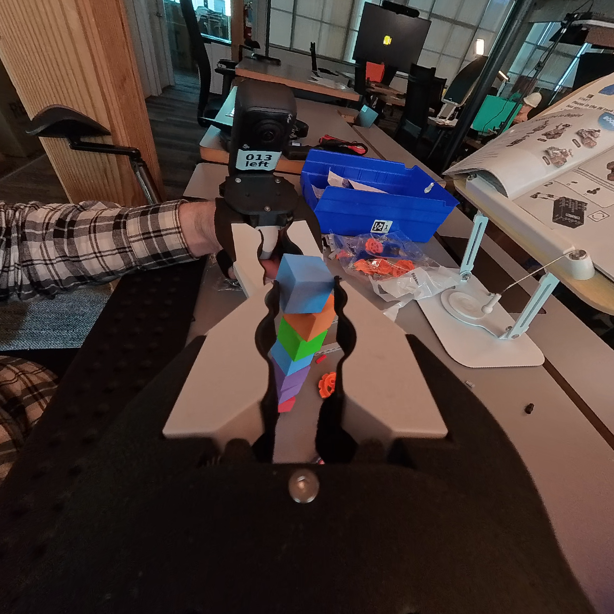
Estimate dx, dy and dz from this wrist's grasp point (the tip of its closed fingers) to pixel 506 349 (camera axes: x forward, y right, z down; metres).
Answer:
(0.237, 0.301, 0.079)

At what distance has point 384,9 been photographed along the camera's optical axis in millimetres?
4420

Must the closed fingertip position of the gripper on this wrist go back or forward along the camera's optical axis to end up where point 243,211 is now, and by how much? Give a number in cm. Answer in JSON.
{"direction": "forward", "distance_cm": 8.3}

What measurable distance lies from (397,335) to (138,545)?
0.277 feet

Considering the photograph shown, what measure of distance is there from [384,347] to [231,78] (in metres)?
2.281

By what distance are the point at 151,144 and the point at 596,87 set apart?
2.911ft

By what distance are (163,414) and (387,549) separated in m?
0.057

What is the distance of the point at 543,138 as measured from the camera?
0.317 metres

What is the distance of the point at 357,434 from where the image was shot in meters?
0.073

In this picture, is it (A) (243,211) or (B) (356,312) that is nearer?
(B) (356,312)

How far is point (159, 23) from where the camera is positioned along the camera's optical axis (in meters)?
3.978

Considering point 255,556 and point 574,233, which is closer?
point 255,556

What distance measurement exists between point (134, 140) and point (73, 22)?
189 mm

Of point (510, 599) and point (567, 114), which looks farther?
point (567, 114)

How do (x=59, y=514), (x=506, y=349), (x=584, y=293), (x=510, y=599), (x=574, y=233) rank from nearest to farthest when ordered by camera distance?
1. (x=510, y=599)
2. (x=59, y=514)
3. (x=584, y=293)
4. (x=574, y=233)
5. (x=506, y=349)

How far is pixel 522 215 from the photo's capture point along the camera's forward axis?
0.294m

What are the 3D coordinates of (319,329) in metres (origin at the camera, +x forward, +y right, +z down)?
(0.169, 0.008, 0.015)

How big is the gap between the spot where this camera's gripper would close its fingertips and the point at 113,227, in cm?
29.4

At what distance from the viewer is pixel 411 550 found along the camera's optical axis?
0.042 metres

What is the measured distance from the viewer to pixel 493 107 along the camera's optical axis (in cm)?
228.8

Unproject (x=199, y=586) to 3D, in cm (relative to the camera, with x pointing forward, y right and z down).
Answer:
(3.8, -1.6, 4.1)

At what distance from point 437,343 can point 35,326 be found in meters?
1.478

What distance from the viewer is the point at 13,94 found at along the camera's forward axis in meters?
1.856

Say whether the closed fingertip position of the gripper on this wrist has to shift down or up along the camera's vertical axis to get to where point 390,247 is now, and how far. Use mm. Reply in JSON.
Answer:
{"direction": "up", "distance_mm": 101}

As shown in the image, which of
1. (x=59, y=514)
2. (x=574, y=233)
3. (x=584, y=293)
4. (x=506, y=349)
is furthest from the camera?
(x=506, y=349)

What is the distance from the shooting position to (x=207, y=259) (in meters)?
0.403

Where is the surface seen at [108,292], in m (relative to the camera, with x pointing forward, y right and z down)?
(1.237, -0.952, -0.068)
